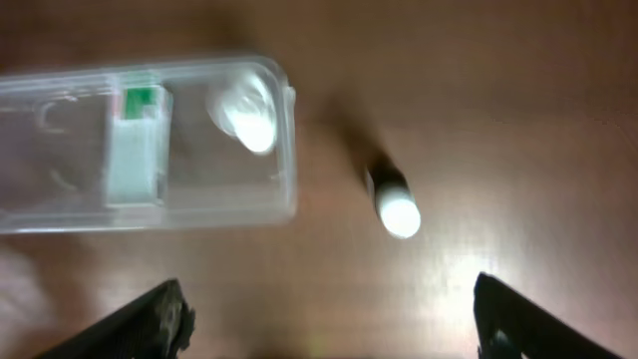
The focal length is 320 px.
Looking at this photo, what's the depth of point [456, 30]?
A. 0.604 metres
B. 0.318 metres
B
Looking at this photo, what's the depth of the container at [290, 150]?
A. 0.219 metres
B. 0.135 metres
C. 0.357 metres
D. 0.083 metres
C
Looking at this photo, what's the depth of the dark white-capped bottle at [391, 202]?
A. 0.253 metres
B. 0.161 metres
A
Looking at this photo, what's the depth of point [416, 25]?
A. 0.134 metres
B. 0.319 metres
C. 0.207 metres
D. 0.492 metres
B
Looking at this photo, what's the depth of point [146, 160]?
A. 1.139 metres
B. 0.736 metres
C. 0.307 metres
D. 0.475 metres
C
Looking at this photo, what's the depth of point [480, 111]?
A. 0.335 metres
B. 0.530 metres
A
